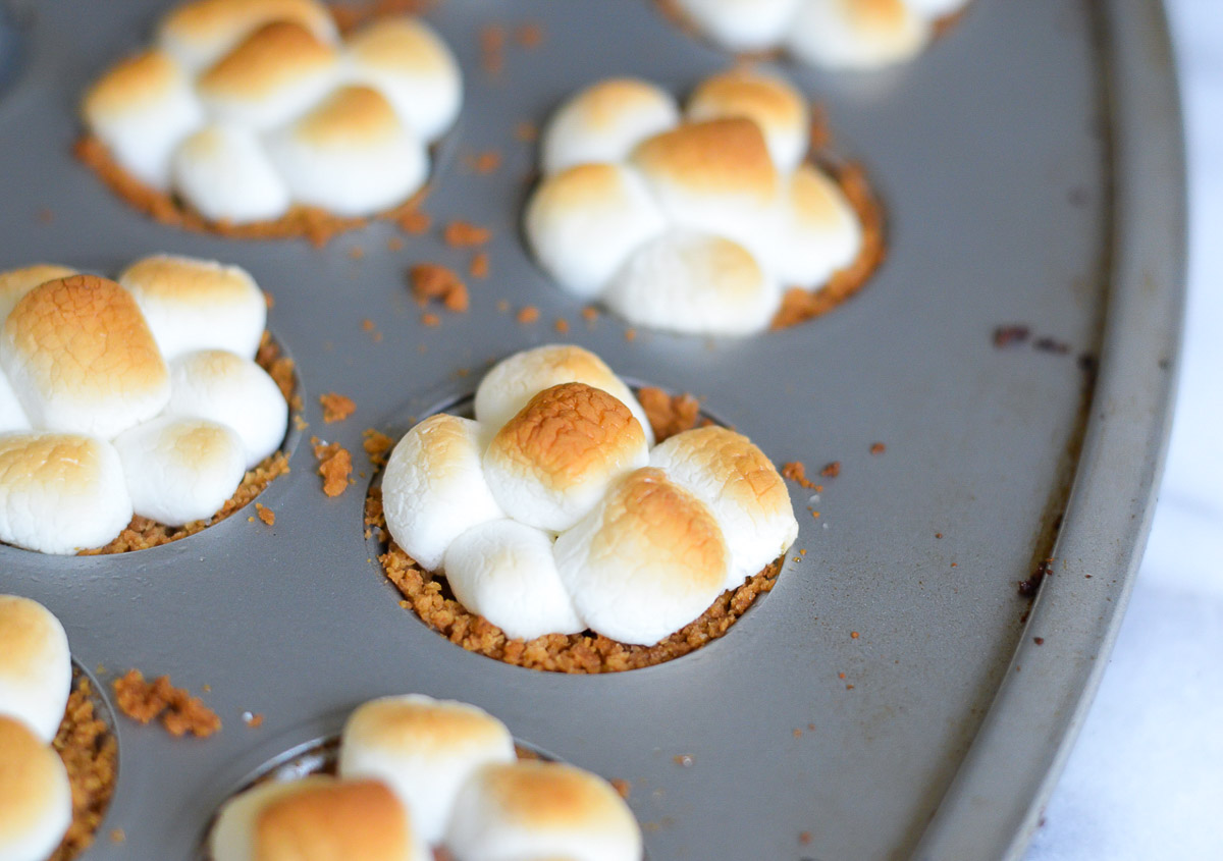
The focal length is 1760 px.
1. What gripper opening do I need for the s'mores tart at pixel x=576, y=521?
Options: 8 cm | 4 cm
4 cm
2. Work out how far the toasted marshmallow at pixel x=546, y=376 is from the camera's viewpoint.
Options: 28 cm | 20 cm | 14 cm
20 cm
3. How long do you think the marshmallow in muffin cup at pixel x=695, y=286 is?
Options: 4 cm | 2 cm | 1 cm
2 cm
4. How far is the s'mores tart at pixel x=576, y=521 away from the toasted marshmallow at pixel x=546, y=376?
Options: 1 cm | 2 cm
2 cm
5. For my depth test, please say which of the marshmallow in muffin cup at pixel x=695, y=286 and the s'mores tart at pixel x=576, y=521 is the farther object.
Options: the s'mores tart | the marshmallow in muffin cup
the marshmallow in muffin cup
